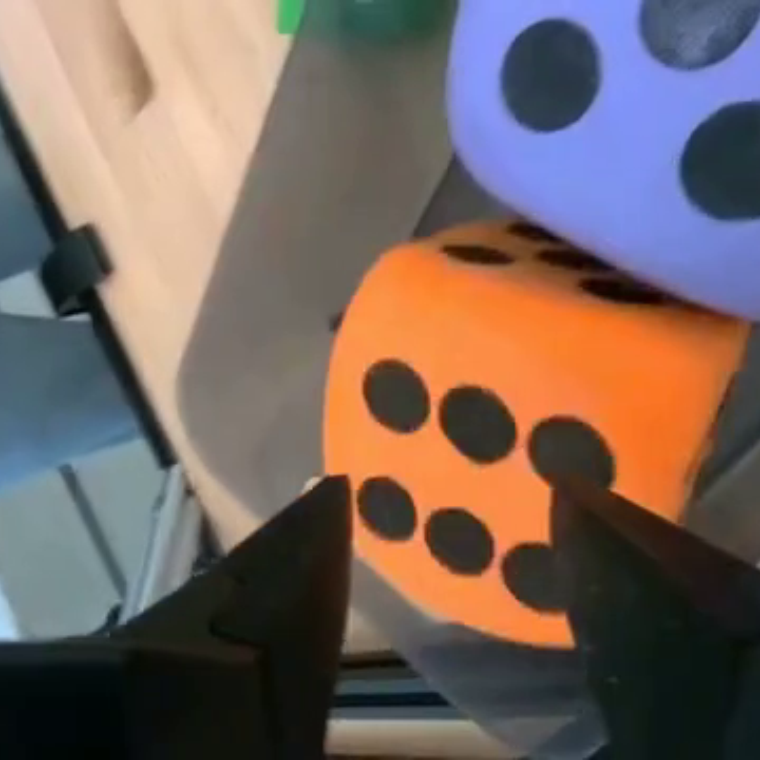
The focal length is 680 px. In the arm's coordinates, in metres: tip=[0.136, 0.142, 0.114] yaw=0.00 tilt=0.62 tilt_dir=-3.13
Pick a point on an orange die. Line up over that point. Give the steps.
Orange die: pixel (528, 431)
Where the gripper would land: (525, 437)
Gap right in the picture ≈ 0.001 m
Gap up in the picture ≈ 0.001 m
Picture right, in the arm's axes = (cos(yaw), sin(yaw)) = (cos(0.00), sin(0.00)) = (1.000, 0.000)
Picture up, in the arm's axes = (-sin(yaw), cos(yaw)) = (0.000, 1.000)
Move = gap right × picture right + gap up × picture up = 0.001 × (1.000, 0.000) + 0.001 × (0.000, 1.000) = (0.001, 0.001) m
New position = tip + move = (0.136, 0.142) + (0.001, 0.001) = (0.137, 0.143) m
Distance to move = √(0.001² + 0.001²) = 0.001 m
Lined up before moving (within 0.02 m)? 0.001 < 0.02, so yes
